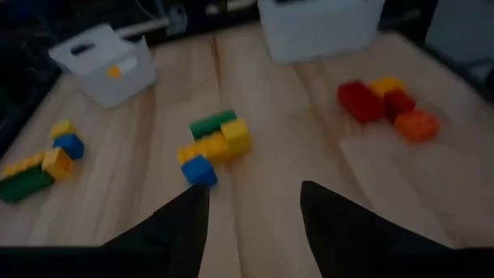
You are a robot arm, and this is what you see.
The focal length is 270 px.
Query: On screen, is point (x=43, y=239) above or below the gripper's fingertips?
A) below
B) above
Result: A)
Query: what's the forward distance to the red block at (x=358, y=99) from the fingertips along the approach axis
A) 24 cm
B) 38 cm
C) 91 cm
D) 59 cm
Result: A)
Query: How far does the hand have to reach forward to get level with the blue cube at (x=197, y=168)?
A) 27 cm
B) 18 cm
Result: B)
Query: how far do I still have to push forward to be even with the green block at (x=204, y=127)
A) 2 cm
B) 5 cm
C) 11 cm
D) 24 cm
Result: D)
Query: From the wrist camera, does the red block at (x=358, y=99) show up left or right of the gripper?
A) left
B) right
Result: B)
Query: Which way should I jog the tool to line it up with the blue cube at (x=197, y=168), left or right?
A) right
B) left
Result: B)
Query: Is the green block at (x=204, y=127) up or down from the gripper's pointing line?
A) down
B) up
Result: A)
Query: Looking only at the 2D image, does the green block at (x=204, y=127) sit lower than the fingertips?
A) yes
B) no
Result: B)
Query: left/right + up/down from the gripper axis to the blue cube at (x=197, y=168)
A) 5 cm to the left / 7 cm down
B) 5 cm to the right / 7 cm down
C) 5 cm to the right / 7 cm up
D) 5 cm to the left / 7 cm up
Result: A)
